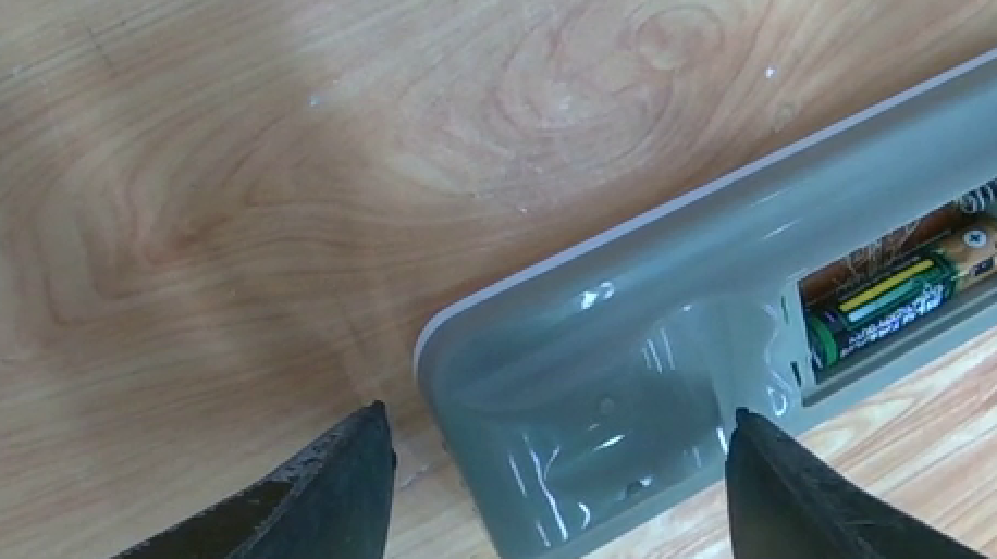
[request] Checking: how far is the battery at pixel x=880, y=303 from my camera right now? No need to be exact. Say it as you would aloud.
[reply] sixteen centimetres
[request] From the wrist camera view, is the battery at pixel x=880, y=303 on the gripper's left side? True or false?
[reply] false
